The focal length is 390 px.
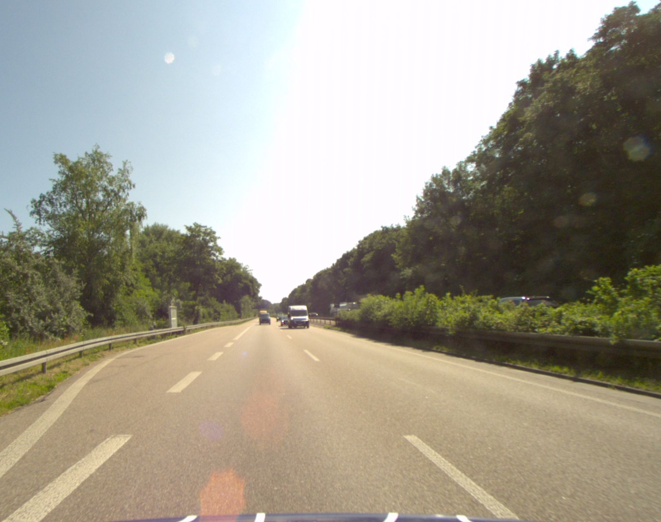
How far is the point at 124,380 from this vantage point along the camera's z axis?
9152mm

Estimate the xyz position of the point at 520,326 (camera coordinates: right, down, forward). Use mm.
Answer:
(5127, 1927, 11857)

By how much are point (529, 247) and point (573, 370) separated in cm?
3841

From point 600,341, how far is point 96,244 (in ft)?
81.7

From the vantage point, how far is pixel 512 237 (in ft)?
144

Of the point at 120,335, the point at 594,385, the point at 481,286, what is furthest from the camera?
the point at 481,286

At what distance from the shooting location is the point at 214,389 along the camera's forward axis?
8.27 m

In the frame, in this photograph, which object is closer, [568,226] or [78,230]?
[78,230]

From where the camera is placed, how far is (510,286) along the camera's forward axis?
4133 cm

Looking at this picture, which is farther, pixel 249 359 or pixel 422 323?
pixel 422 323

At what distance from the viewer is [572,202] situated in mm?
38159

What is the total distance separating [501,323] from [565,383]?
356 cm

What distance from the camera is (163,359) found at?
45.6ft

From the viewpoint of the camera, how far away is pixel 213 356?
48.4ft

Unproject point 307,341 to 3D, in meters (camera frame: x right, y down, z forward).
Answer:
(-1.39, 4.54, 21.56)

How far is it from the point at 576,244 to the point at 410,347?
2233 cm

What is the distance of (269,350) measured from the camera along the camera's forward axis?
17233 mm

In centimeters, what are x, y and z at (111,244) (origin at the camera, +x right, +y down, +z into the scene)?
(-1427, -113, 2365)

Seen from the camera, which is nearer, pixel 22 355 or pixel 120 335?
pixel 22 355

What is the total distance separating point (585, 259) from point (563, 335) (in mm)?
24636

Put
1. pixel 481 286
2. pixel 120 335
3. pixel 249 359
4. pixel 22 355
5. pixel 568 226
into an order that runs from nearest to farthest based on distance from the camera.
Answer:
1. pixel 22 355
2. pixel 249 359
3. pixel 120 335
4. pixel 568 226
5. pixel 481 286

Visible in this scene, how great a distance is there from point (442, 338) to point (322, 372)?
7.25m

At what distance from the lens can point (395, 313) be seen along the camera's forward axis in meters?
20.1
